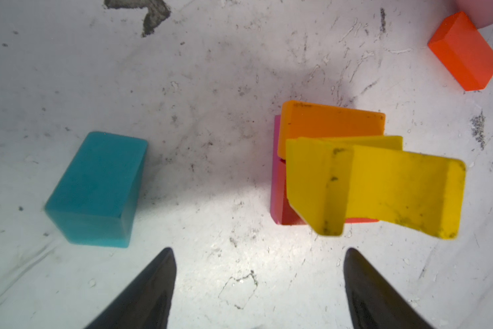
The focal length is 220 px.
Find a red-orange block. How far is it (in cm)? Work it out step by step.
Pixel: (459, 46)
Endpoints: (441, 23), (489, 80)
Apparent span = √((489 - 441)² + (80 - 23)²) = 75 px
Physical span ≈ 5.3 cm
Distance = focal length × physical span / apparent span = 220 × 5.3 / 75 = 15.5 cm
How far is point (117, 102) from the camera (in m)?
0.122
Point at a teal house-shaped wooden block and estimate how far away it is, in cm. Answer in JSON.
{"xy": [92, 204], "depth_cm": 9.9}
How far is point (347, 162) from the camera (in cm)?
7.3
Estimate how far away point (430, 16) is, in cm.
16.4
